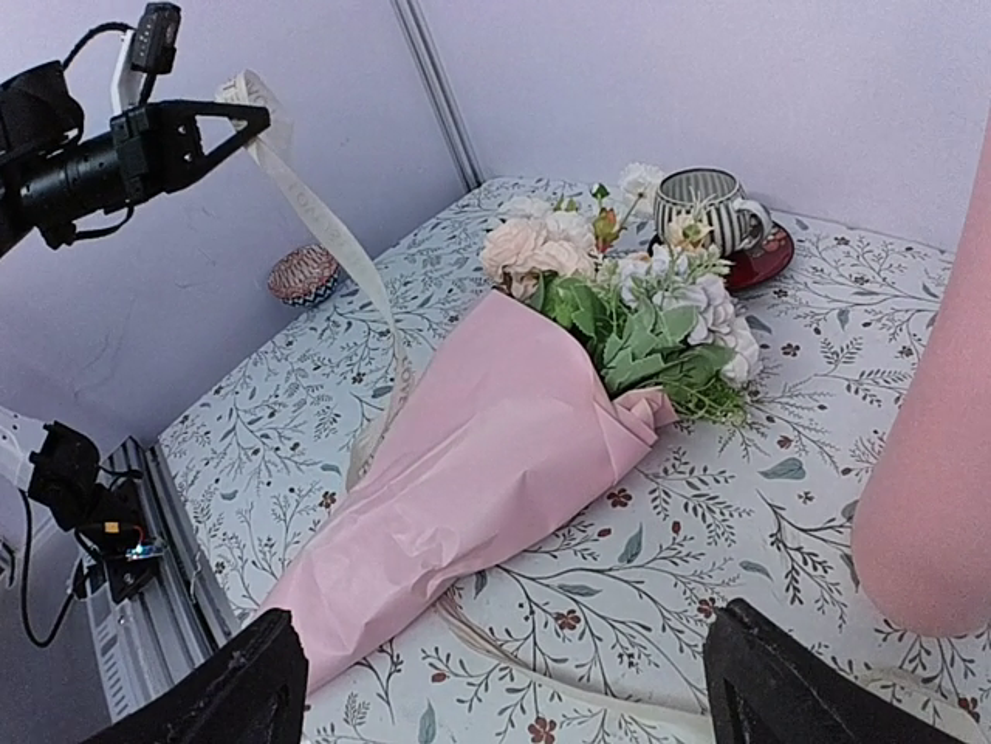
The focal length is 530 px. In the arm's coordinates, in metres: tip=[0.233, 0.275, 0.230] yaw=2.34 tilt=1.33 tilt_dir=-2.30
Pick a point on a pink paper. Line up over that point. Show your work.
Pink paper: at (507, 440)
Where the gripper would land: below the image
Gap right in the image: about -0.040 m
Gap up in the image: about 0.189 m
Image right, in the arm's axes = (cos(yaw), sin(yaw)) = (cos(2.34), sin(2.34)) = (-0.696, 0.718)
Image up, in the arm's axes = (-sin(yaw), cos(yaw)) = (-0.718, -0.696)
Move = gap right * image right + gap up * image up = -0.040 * (-0.696, 0.718) + 0.189 * (-0.718, -0.696) = (-0.108, -0.160) m
Goal = tip + move = (0.233, 0.275) + (-0.108, -0.160) = (0.125, 0.115) m
Distance to move = sqrt((-0.108)^2 + (-0.160)^2) = 0.193 m
Already lined up (within 0.02 m)? 0.193 >= 0.02, so no
